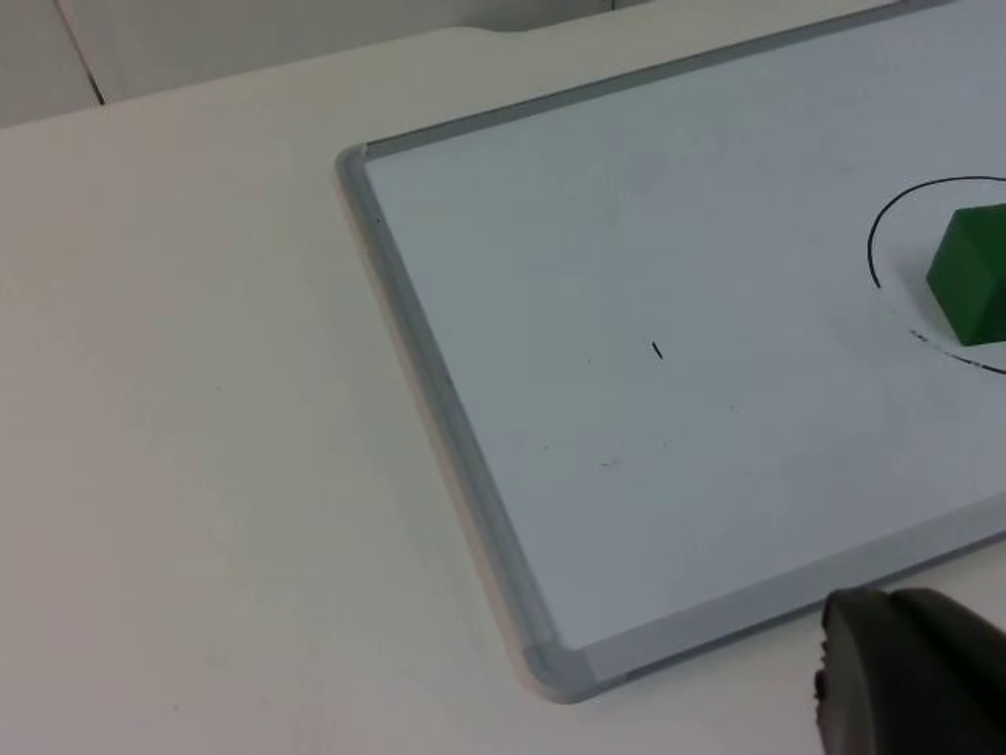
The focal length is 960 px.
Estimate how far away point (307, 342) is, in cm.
53.4
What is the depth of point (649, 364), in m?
0.506
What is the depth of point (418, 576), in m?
0.436
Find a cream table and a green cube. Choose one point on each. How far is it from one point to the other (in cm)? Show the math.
Cream table: at (189, 441), depth ~ 49.4 cm
Green cube: at (975, 274), depth ~ 48.0 cm
Gap in the image plane ~ 40.1 cm
Depth gap = 49.4 - 48.0 = 1.4 cm
Straight-line distance = sqrt(gap in the image plane**2 + depth gap**2) = sqrt(40.1**2 + 1.4**2) = 40.1 cm
